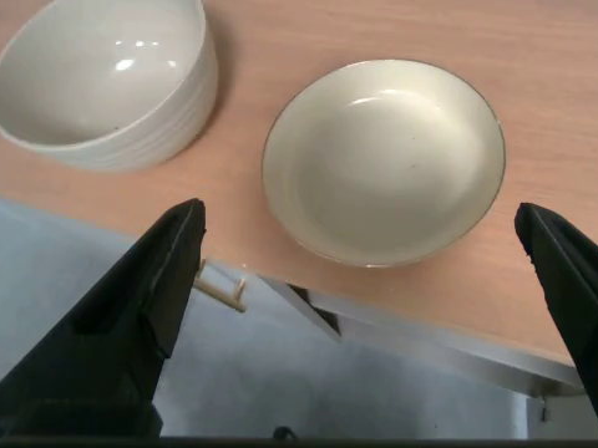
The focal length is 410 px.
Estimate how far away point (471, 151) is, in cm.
26.2
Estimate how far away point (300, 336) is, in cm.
102.6
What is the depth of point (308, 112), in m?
0.30
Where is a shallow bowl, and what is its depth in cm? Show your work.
Position in the image: (381, 162)
Opposite edges: (263, 163), (505, 163)
Size in pixels = 505 - 263 = 242 px
Physical size ≈ 15.4 cm
Distance from the camera = focal length × physical size / size in pixels = 410 × 15.4 / 242 = 26.1 cm
